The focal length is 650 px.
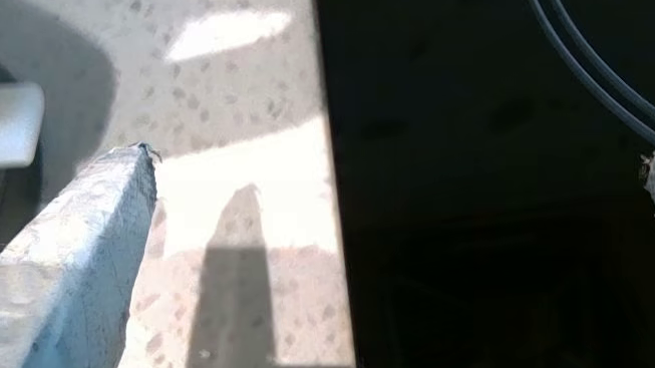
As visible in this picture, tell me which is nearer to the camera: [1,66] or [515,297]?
[515,297]

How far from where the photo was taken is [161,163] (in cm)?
18.4

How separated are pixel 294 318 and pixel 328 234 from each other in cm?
2.4

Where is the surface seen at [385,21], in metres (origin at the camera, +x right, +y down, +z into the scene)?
(0.017, -0.047, 0.189)

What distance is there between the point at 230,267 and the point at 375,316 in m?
0.041

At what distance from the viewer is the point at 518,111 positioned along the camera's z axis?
17.1 cm

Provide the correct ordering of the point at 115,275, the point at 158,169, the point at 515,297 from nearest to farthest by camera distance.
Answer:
1. the point at 115,275
2. the point at 515,297
3. the point at 158,169

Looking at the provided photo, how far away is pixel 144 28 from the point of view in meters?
0.209

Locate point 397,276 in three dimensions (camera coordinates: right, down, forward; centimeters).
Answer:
(1.7, 2.2, 15.5)

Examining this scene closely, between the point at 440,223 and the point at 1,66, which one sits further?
the point at 1,66

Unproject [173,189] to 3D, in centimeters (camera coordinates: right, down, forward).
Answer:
(-4.2, 0.1, 18.0)

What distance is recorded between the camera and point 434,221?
160mm

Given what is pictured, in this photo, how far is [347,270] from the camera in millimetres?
158

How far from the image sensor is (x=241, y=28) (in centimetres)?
20.4

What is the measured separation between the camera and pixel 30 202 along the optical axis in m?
0.183

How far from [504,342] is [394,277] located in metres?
0.029

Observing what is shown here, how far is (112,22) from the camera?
0.694 ft

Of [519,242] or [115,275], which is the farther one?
[519,242]

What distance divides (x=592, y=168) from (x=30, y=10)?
182mm

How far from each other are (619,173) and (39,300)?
13.5cm

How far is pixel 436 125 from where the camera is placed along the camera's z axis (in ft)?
0.563

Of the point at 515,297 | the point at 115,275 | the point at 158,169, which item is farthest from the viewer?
the point at 158,169

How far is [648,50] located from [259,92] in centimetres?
10.9
